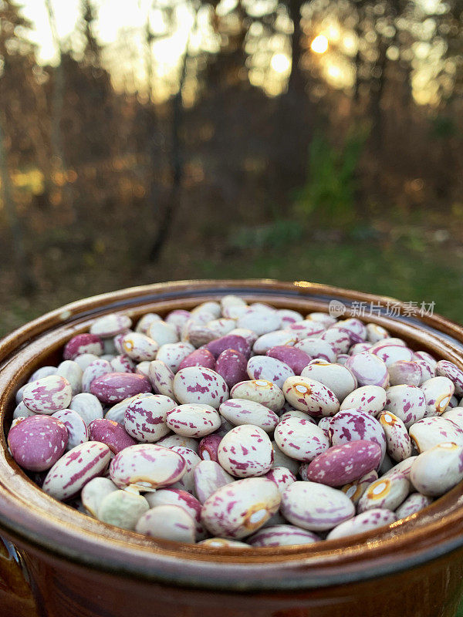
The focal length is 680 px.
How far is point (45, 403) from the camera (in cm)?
14.3
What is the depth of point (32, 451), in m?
0.129
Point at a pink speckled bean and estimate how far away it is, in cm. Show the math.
Position in the image: (241, 507)
Edges: (203, 524), (278, 490)
Size in the image = sqrt((278 - 203)^2 + (524 - 490)^2) = 82 px
Real size: about 1.4 cm
Depth = focal length * real size / size in the image = 680 * 1.4 / 82 = 11.6 cm
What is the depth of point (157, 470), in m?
0.125
